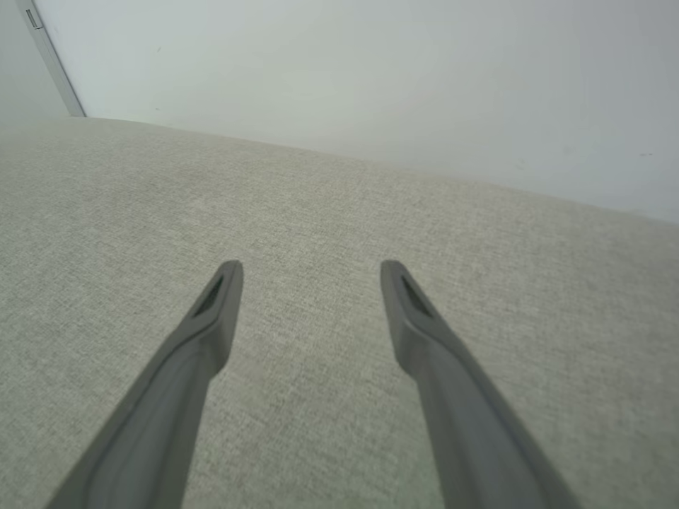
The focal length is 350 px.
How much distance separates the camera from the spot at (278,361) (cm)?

14.3 centimeters

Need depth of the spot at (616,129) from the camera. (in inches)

14.4 inches

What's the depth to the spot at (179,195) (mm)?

248 millimeters

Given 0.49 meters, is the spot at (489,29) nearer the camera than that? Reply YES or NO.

YES

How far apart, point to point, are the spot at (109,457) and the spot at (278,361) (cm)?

9.3 centimeters

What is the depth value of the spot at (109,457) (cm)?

5.2 centimeters

